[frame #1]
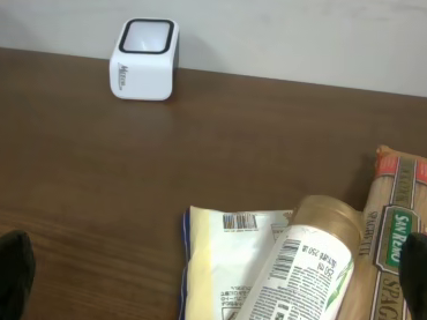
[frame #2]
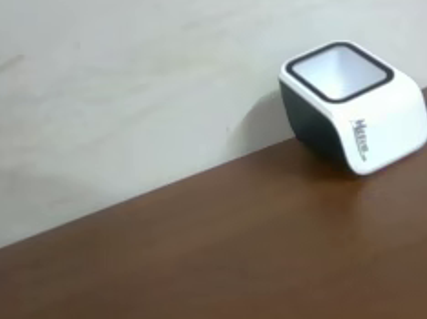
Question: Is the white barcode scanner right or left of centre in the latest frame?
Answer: Right

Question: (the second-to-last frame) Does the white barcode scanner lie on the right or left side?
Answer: Left

